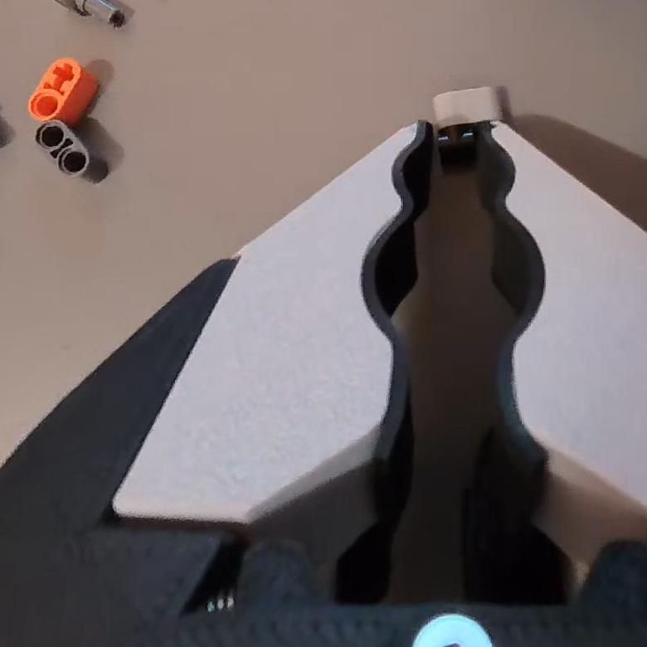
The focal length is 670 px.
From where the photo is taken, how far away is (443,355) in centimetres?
14.6

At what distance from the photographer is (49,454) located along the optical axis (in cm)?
7.9

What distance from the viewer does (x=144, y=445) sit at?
78 mm

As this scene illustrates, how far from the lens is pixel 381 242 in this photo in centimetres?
9.7

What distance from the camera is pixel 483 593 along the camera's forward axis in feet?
0.472

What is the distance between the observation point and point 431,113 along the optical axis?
14.7cm

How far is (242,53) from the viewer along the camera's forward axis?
0.515 ft
